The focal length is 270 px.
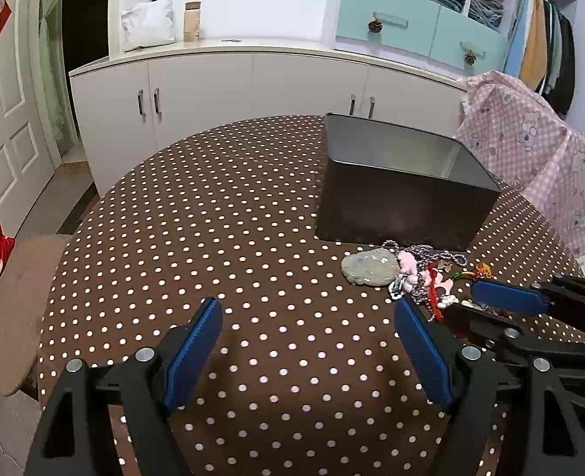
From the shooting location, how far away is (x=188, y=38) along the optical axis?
2.855 ft

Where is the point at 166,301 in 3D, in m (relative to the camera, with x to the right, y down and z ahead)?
(-0.078, 0.040, 0.152)

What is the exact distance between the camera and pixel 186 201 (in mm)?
220

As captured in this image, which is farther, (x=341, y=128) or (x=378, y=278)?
(x=341, y=128)

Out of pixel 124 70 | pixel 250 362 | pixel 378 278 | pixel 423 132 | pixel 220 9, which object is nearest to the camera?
pixel 250 362

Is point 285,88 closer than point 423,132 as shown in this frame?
No

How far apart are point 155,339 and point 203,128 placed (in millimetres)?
883

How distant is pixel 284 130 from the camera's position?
338 mm

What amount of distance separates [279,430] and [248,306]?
0.245 ft

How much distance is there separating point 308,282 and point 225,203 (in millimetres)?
101

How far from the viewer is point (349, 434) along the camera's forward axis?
0.349 ft

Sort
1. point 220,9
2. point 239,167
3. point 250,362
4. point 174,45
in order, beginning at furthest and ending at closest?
point 220,9 > point 174,45 > point 239,167 > point 250,362

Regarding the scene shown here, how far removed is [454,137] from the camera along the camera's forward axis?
84.8 cm

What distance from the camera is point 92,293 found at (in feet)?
0.48

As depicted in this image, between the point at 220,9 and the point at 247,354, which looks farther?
the point at 220,9

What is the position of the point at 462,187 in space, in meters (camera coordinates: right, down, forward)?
(0.117, -0.034, 0.159)

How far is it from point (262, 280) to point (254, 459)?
109 millimetres

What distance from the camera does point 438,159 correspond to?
23.7 cm

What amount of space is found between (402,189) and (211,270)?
13.6 centimetres

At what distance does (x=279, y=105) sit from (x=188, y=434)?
89.1 centimetres

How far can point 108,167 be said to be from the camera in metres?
0.94

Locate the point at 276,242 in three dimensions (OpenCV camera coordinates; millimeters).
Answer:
(-11, 3, 196)

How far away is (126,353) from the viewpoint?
0.407 ft
